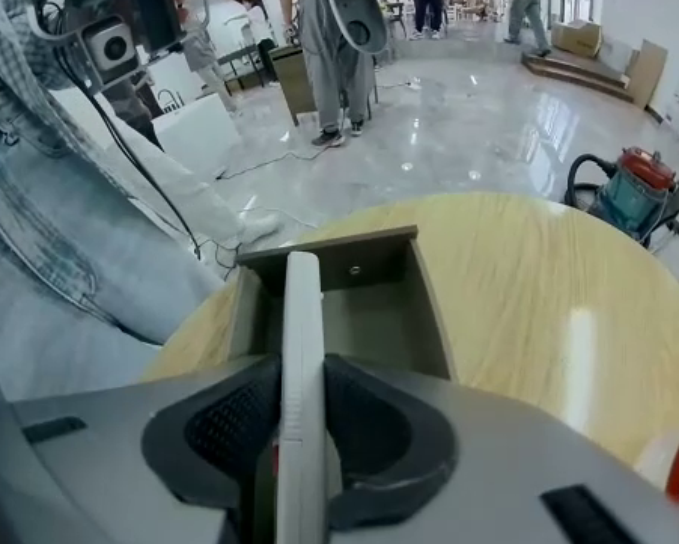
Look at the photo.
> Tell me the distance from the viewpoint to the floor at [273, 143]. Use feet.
~6.6 feet.
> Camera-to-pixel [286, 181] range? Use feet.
~5.3 feet.
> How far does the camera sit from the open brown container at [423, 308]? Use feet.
~0.4 feet.
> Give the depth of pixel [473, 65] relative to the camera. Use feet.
~8.2 feet.
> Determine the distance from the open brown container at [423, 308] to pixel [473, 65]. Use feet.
~14.3 feet.
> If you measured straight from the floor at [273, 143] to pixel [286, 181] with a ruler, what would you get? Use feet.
~2.5 feet.
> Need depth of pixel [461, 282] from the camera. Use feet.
~0.6 feet.
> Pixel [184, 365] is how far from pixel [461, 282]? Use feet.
~0.7 feet.
